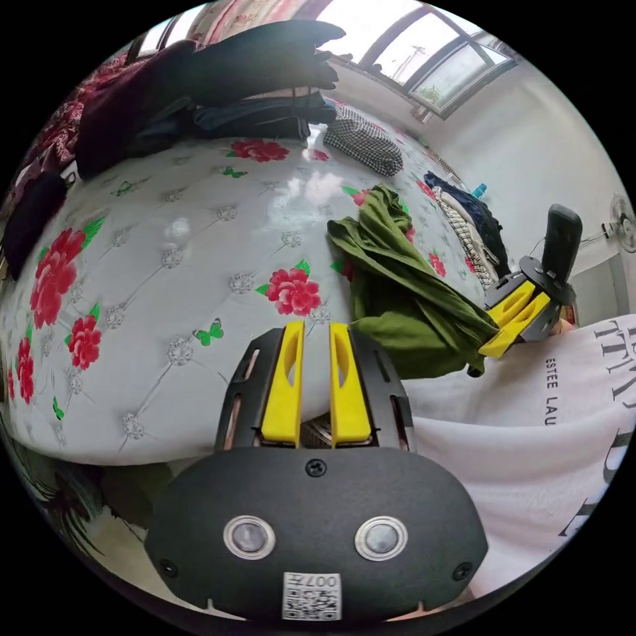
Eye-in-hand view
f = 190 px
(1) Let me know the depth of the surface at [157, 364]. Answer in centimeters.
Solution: 17.1
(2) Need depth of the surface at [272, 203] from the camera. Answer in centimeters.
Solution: 29.6
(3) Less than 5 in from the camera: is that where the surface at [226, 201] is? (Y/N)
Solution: N.
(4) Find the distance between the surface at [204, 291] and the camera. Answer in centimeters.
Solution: 21.8
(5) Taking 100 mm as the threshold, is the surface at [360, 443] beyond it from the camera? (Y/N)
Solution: N.
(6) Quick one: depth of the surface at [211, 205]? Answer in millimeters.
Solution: 249
